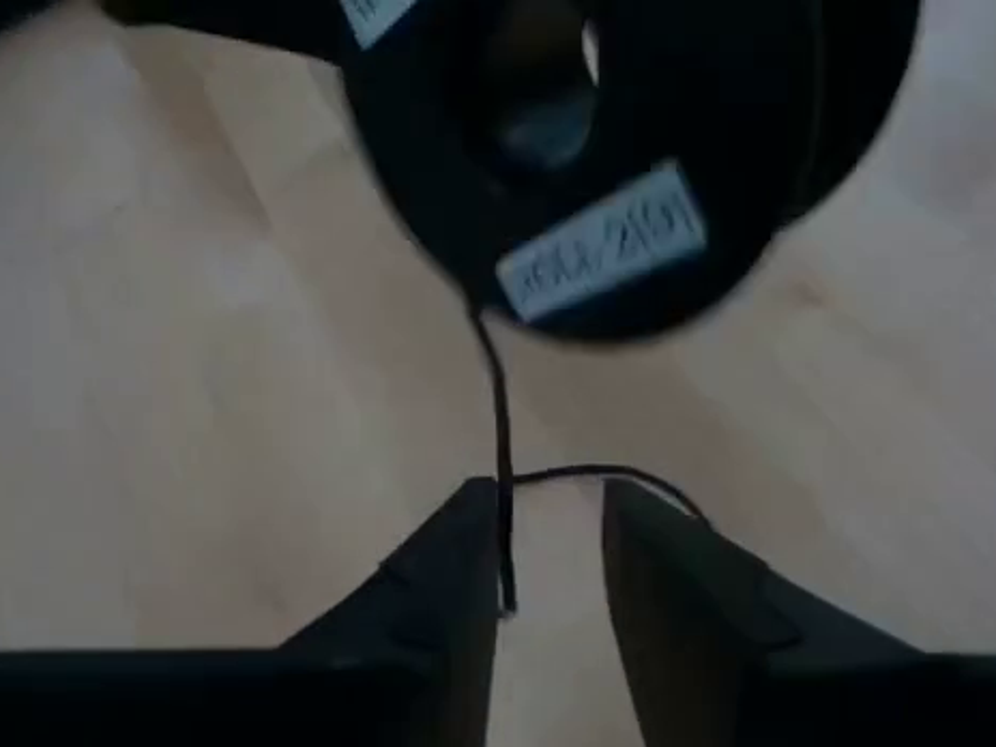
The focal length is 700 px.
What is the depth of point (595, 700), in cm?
16.1
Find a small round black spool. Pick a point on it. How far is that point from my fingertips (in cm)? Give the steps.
Where the fingertips would meet: at (552, 508), depth ≈ 10.9 cm
Small round black spool: at (748, 86), depth ≈ 6.7 cm
Forward = object depth - fingertip depth = 6.7 - 10.9 = -4.2 cm
Right of the fingertips ≈ 1.5 cm
Down from the fingertips ≈ -4.7 cm
Straight-line distance = √(forward² + right² + down²) = √((-4.2)² + 1.5² + (-4.7)²) = 6.5 cm
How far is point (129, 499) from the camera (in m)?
0.218
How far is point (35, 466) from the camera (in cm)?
23.2
